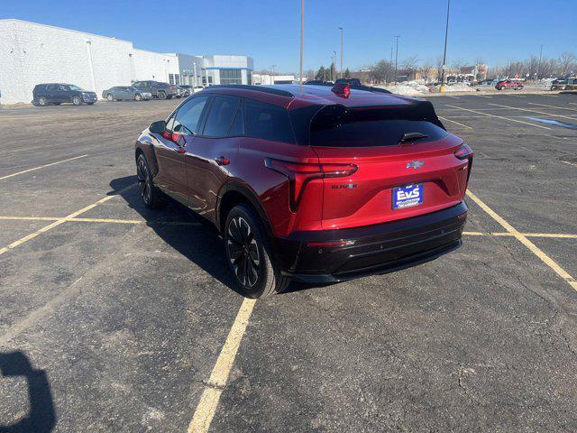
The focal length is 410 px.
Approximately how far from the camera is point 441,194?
329 centimetres

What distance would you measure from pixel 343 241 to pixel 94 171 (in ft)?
24.1

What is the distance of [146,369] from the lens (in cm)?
267

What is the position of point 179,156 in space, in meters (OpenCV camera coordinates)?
(-1.17, -0.65, 4.47)

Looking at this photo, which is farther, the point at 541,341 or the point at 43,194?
the point at 43,194

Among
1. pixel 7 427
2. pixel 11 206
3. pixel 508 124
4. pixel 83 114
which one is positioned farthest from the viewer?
pixel 83 114

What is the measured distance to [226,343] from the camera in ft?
9.63

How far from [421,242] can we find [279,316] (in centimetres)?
124

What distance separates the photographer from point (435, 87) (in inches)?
2736

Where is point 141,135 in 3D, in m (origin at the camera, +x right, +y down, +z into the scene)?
(-2.06, -1.14, 5.83)

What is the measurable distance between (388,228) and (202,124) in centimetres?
224

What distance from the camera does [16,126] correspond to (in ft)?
60.4

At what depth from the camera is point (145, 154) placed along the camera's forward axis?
18.6 ft

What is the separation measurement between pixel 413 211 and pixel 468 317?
941 mm

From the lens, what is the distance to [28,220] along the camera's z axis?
5633mm

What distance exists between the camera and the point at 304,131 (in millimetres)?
2930

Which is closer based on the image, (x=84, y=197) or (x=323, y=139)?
(x=323, y=139)

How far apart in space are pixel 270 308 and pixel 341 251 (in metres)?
0.91

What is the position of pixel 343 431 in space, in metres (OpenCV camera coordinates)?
(0.29, 1.14, 2.19)

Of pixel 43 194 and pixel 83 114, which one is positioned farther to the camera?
pixel 83 114

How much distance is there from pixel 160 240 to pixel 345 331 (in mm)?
2679

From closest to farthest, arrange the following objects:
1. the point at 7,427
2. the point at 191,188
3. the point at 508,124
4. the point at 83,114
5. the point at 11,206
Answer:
the point at 7,427, the point at 191,188, the point at 11,206, the point at 508,124, the point at 83,114

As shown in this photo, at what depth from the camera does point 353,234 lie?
2867 mm
